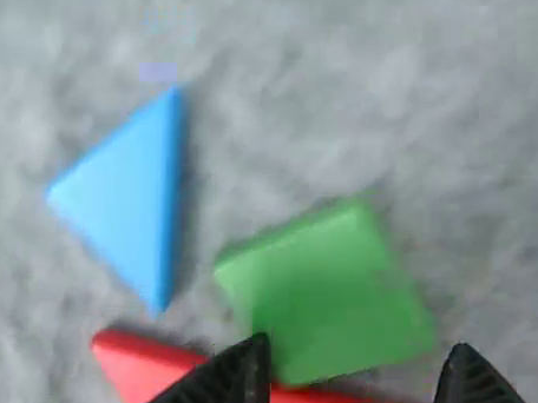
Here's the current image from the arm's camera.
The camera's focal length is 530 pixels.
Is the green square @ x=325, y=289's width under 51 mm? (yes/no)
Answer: yes
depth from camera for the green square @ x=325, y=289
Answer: 10.6 cm
